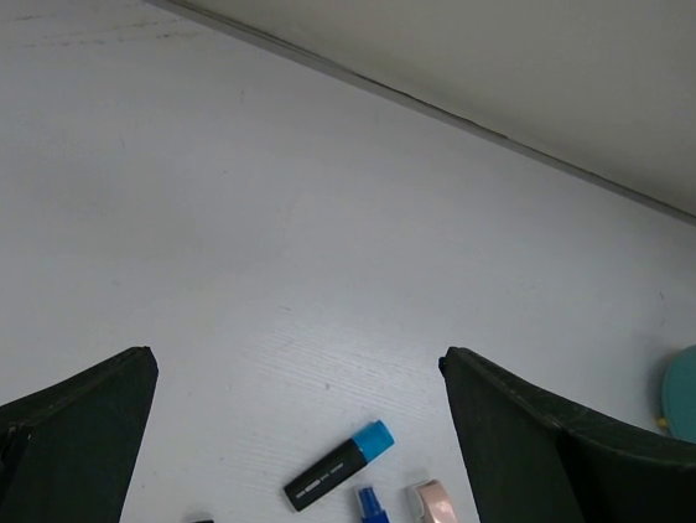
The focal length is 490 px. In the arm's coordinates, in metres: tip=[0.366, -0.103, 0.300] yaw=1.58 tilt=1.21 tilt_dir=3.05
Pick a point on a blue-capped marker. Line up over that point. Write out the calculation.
Blue-capped marker: at (373, 440)
Going straight down, the gripper lands at: (224, 422)
Gap right in the image ≈ 0.129 m
Gap up in the image ≈ -0.015 m
Image right, in the arm's axes = (cos(yaw), sin(yaw)) = (cos(1.58), sin(1.58)) = (-0.009, 1.000)
Image up, in the arm's axes = (-sin(yaw), cos(yaw)) = (-1.000, -0.009)
Move = gap right × image right + gap up × image up = 0.129 × (-0.009, 1.000) + (-0.015) × (-1.000, -0.009) = (0.014, 0.129) m
Target = tip + move = (0.366, -0.103) + (0.014, 0.129) = (0.380, 0.026) m
Length of the move = √(0.014² + 0.129²) = 0.130 m
Lined up before the move (within 0.02 m)? 0.130 ≥ 0.02, so no
